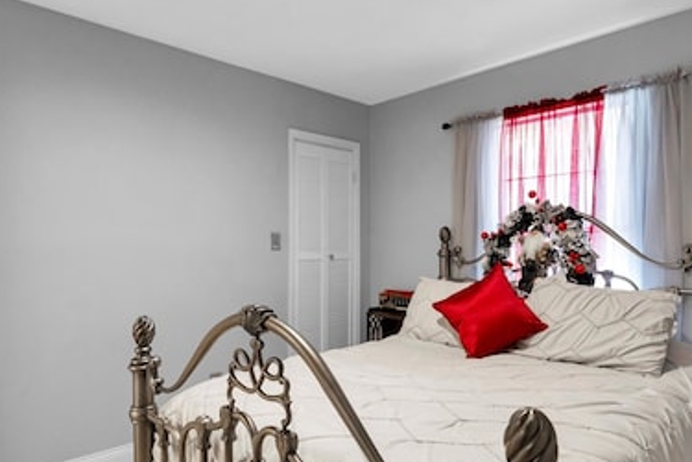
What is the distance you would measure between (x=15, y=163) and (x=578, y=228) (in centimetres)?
308

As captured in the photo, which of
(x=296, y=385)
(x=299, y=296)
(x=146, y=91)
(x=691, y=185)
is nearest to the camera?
(x=296, y=385)

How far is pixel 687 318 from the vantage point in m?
2.63

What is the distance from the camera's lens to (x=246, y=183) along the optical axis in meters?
3.62

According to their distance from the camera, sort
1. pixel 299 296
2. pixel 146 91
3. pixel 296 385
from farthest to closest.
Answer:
pixel 299 296 > pixel 146 91 > pixel 296 385

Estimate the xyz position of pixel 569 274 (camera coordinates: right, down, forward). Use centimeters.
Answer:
(131, 26, 295)

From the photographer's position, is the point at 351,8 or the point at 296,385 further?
the point at 351,8

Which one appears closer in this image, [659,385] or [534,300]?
[659,385]

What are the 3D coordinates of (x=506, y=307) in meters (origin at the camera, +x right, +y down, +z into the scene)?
(0.84, 0.40, 2.62)

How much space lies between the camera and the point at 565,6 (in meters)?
2.70

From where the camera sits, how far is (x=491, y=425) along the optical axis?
4.76 ft

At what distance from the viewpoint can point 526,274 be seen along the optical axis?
10.2 ft

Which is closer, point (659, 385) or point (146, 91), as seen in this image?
point (659, 385)

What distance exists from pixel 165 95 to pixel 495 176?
2203mm

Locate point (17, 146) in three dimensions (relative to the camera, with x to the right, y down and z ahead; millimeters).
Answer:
(-1653, -415, 2673)

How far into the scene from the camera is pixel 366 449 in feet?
3.36

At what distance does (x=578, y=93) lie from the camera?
313 centimetres

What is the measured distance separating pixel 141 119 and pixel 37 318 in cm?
126

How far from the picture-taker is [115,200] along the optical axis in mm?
2992

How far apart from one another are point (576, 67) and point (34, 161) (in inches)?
123

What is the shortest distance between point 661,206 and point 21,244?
3368mm

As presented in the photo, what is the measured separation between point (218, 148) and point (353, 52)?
1080mm

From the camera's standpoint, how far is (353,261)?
4.32 metres
